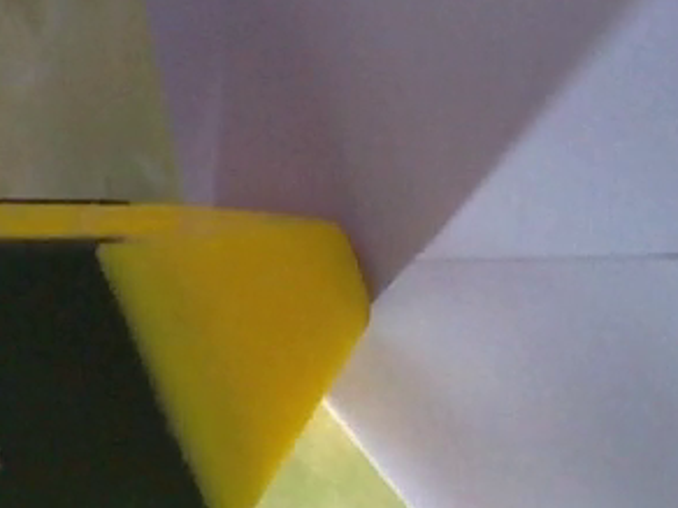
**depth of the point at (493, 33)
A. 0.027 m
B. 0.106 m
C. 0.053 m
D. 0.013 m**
B

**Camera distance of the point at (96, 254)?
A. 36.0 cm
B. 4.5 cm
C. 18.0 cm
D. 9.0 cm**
D

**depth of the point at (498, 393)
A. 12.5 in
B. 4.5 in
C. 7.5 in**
B

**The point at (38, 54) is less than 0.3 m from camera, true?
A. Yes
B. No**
A

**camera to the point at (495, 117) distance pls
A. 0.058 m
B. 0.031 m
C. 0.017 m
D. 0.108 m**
D

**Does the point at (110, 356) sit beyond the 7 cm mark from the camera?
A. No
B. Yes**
B

